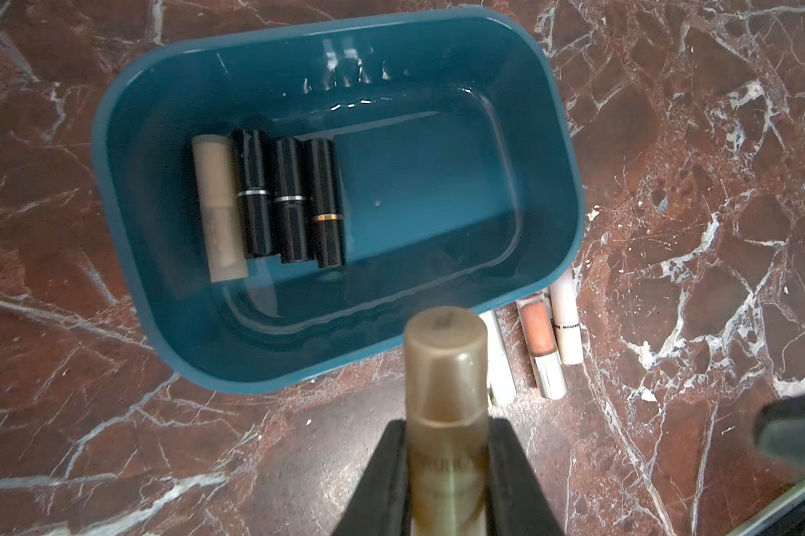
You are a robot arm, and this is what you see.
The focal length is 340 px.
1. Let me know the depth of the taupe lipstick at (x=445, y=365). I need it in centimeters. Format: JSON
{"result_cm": 7.0}
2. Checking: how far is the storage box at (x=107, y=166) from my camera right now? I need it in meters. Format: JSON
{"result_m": 0.155}
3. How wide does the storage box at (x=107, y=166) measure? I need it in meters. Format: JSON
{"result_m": 0.170}
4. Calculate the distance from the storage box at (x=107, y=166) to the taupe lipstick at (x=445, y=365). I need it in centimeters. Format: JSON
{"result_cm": 18.7}
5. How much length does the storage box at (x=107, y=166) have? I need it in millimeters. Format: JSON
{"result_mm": 248}
